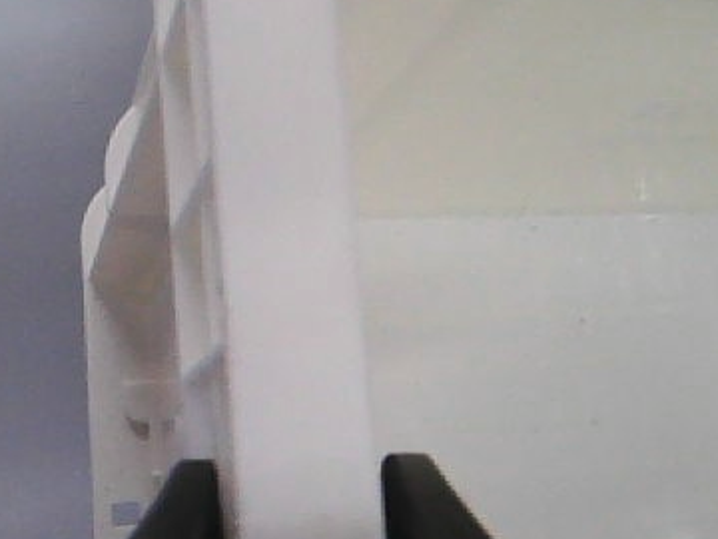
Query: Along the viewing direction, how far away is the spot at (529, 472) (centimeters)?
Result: 33.3
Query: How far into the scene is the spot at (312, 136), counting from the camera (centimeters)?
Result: 11.1
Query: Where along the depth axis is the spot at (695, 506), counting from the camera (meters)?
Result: 0.346
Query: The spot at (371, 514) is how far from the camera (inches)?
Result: 4.0
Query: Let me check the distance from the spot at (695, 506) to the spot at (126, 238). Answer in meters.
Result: 0.215
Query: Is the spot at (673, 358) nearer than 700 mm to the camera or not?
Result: Yes
